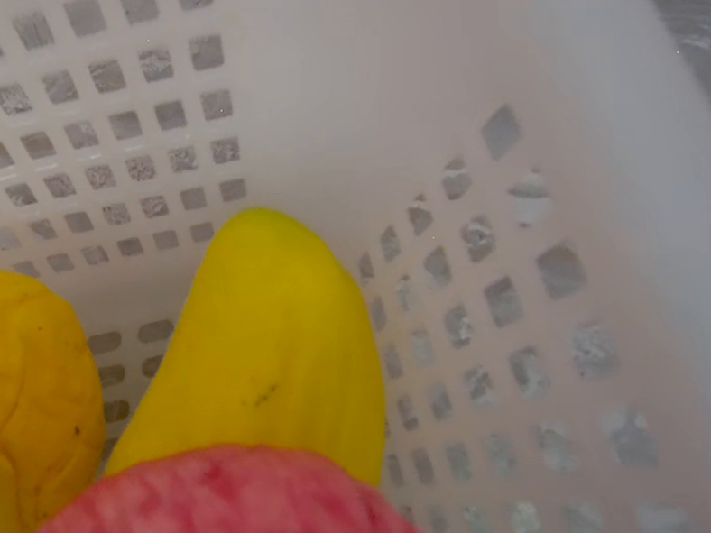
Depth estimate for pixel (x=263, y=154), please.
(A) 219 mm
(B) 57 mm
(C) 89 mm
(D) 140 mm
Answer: D
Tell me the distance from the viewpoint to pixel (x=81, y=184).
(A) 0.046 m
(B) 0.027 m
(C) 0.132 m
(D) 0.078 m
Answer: C
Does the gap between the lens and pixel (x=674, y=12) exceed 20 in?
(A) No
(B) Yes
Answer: A
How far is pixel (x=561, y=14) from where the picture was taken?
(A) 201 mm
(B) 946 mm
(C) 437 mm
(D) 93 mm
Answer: D
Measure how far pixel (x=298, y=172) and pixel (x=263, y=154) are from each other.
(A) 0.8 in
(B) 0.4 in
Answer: B
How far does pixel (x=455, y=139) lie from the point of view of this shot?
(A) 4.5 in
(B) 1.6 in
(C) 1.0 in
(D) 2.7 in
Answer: A
